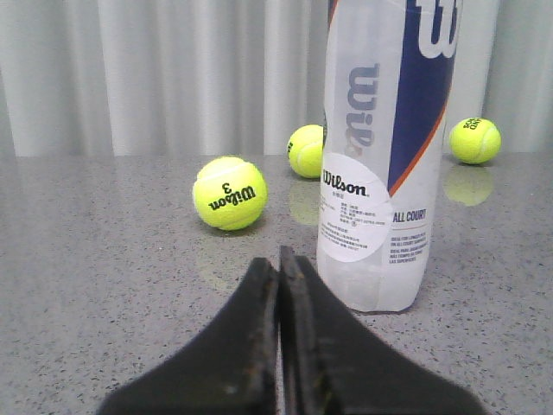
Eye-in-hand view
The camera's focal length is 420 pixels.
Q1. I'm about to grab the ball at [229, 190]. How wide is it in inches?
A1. 2.6 inches

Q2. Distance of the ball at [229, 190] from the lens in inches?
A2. 14.3 inches

